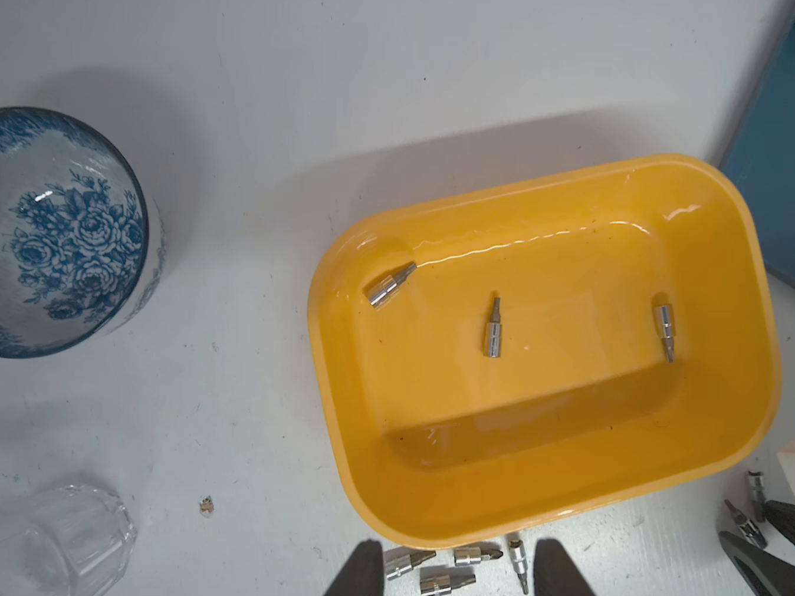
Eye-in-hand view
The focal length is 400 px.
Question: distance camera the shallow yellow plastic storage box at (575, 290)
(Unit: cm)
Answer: It's roughly 27.7 cm from the lens.

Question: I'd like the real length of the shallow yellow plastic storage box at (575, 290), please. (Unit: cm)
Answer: Roughly 25.0 cm.

